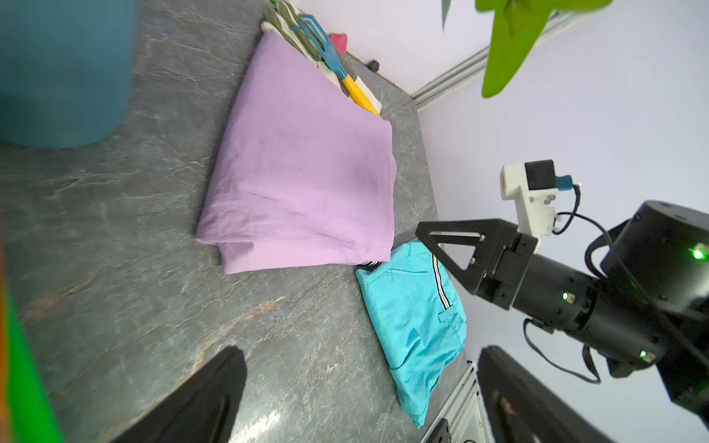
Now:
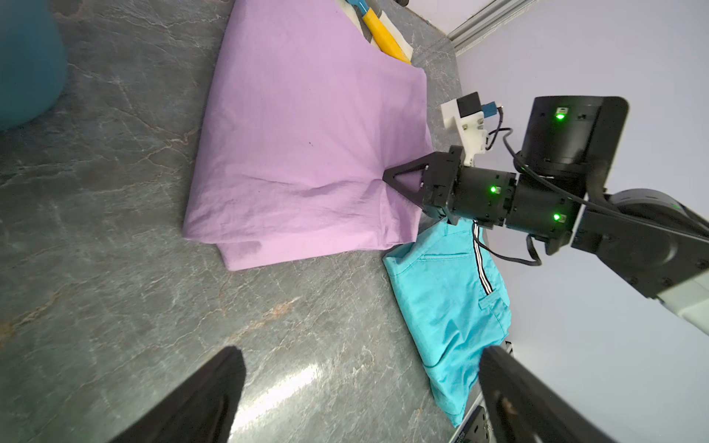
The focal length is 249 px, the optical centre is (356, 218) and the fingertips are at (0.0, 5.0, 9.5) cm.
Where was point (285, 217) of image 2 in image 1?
[274, 226]
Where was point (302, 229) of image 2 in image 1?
[286, 237]
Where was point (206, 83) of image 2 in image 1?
[221, 122]
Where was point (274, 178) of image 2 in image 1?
[267, 195]
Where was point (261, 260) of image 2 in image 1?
[252, 262]
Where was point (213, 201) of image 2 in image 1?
[218, 210]
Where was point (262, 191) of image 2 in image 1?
[257, 204]
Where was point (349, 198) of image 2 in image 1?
[325, 218]
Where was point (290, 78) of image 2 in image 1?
[285, 122]
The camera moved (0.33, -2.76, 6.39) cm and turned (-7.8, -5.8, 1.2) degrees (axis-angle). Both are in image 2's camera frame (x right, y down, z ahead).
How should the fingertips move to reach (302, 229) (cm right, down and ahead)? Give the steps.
Match in image 1: (286, 237)
Lens distortion: small
Corrected for the turn = (286, 237) rotated by (7.8, 5.8, -1.2) degrees = (313, 204)
Shift in y = 204 − 229 = -25 px
Pixels from centre = 204 − 218 = -14 px
Depth = (focal length × move down − pixels from centre × move ahead) / shift = (249 × (-2.76) − (-14) × 6.39) / (-25) = (-687.24 − (-89.46)) / (-25) = -597.78 / (-25) = 23.9 cm
Right of the camera = (x − centre x) × depth / focal length = (302 − 356) × 23.9 / 249 = -5.2 cm
Down from the camera = (y − centre y) × depth / focal length = (229 − 218) × 23.9 / 249 = 1.1 cm
From the fingertips = (right, down, depth) − fingertips = (-5.2, 1.1, 23.9) − (0.0, 5.0, 9.5) = (-5.2, -3.9, 14.4) cm
Between the fingers? no
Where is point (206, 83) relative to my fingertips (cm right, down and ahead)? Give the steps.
Match in image 1: (221, 122)
Lens distortion: small
Corrected for the turn = (221, 122) rotated by (7.8, 5.8, -1.2) degrees = (243, 89)
Shift in x = 243 − 206 = 37 px
Pixels from centre = 243 − 356 = -113 px
Depth = (focal length × move right − pixels from centre × move ahead) / shift = (249 × 0.33 − (-113) × 6.39) / 37 = (82.17 − (-722.07)) / 37 = 804.24 / 37 = 21.7 cm
Right of the camera ≈ -13.1 cm
Down from the camera ≈ -11.1 cm
From the fingertips = (right, down, depth) − fingertips = (-13.1, -11.1, 21.7) − (0.0, 5.0, 9.5) = (-13.1, -16.1, 12.2) cm
Between the fingers? no
